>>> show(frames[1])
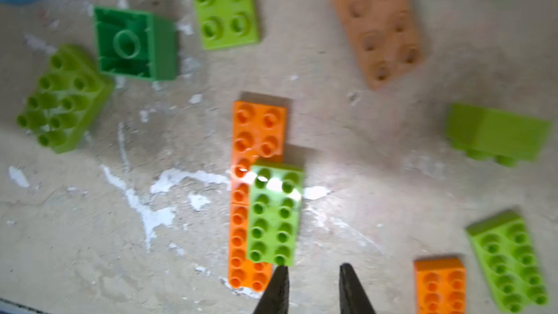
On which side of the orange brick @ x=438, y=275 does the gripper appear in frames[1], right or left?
left
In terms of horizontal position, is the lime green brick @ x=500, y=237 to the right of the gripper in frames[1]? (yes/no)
yes
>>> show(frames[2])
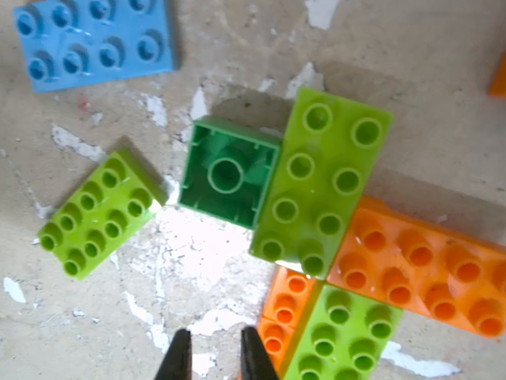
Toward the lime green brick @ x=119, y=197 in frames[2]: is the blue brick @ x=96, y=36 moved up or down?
down
